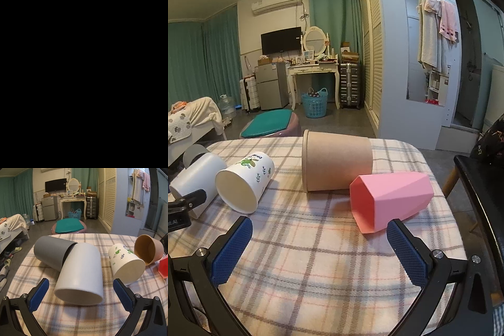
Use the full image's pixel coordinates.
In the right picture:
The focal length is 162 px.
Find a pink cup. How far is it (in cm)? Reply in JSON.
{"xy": [391, 200], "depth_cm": 14.4}
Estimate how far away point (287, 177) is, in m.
0.270
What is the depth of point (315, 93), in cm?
192.2
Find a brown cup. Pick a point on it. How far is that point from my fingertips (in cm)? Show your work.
Where the fingertips would meet: pixel (321, 216), depth ≈ 12.9 cm
Brown cup: pixel (336, 163), depth ≈ 19.1 cm
Ahead = object depth - fingertip depth = 19.1 - 12.9 = 6.2 cm
Right of the fingertips ≈ 1.8 cm
Down from the fingertips ≈ -4.6 cm
Total distance = √(ahead² + right² + down²) = √(6.2² + 1.8² + (-4.6)²) = 7.9 cm
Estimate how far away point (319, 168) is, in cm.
19.0
